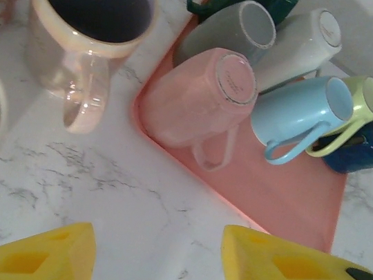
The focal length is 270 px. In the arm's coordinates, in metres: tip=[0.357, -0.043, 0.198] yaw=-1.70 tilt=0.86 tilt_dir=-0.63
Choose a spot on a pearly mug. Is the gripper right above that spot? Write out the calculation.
Pearly mug: at (92, 30)
Where the gripper would land: (63, 219)
Gap right in the picture ≈ 0.008 m
Gap up in the picture ≈ 0.193 m
Picture right, in the arm's axes = (cos(yaw), sin(yaw)) = (cos(-1.70), sin(-1.70)) = (-0.129, -0.992)
Picture up, in the arm's axes = (-sin(yaw), cos(yaw)) = (0.992, -0.129)
Move = gap right * picture right + gap up * picture up = 0.008 * (-0.129, -0.992) + 0.193 * (0.992, -0.129) = (0.190, -0.033) m
New position = tip + move = (0.357, -0.043) + (0.190, -0.033) = (0.547, -0.076) m
Distance to move = sqrt(0.190^2 + (-0.033)^2) = 0.193 m
Lined up (within 0.02 m)? 0.193 >= 0.02, so no
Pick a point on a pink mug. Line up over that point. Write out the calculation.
Pink mug: at (199, 103)
Where the gripper would land: (63, 219)
Gap right in the picture ≈ 0.086 m
Gap up in the picture ≈ 0.100 m
Picture right, in the arm's axes = (cos(yaw), sin(yaw)) = (cos(-1.70), sin(-1.70)) = (-0.129, -0.992)
Picture up, in the arm's axes = (-sin(yaw), cos(yaw)) = (0.992, -0.129)
Move = gap right * picture right + gap up * picture up = 0.086 * (-0.129, -0.992) + 0.100 * (0.992, -0.129) = (0.088, -0.098) m
New position = tip + move = (0.357, -0.043) + (0.088, -0.098) = (0.445, -0.141) m
Distance to move = sqrt(0.088^2 + (-0.098)^2) = 0.132 m
Lined up already (within 0.02 m)? 0.132 >= 0.02, so no
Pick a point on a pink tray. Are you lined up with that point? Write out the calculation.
Pink tray: at (282, 197)
Where the gripper would land: (63, 219)
Gap right in the picture ≈ 0.305 m
Gap up in the picture ≈ 0.033 m
Picture right, in the arm's axes = (cos(yaw), sin(yaw)) = (cos(-1.70), sin(-1.70)) = (-0.129, -0.992)
Picture up, in the arm's axes = (-sin(yaw), cos(yaw)) = (0.992, -0.129)
Move = gap right * picture right + gap up * picture up = 0.305 * (-0.129, -0.992) + 0.033 * (0.992, -0.129) = (-0.007, -0.307) m
New position = tip + move = (0.357, -0.043) + (-0.007, -0.307) = (0.350, -0.350) m
Distance to move = sqrt((-0.007)^2 + (-0.307)^2) = 0.307 m
Lined up (within 0.02 m)? 0.307 >= 0.02, so no
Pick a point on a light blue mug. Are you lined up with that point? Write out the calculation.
Light blue mug: at (288, 113)
Where the gripper would land: (63, 219)
Gap right in the picture ≈ 0.253 m
Gap up in the picture ≈ 0.134 m
Picture right, in the arm's axes = (cos(yaw), sin(yaw)) = (cos(-1.70), sin(-1.70)) = (-0.129, -0.992)
Picture up, in the arm's axes = (-sin(yaw), cos(yaw)) = (0.992, -0.129)
Move = gap right * picture right + gap up * picture up = 0.253 * (-0.129, -0.992) + 0.134 * (0.992, -0.129) = (0.100, -0.268) m
New position = tip + move = (0.357, -0.043) + (0.100, -0.268) = (0.457, -0.311) m
Distance to move = sqrt(0.100^2 + (-0.268)^2) = 0.286 m
Lined up (within 0.02 m)? 0.286 >= 0.02, so no
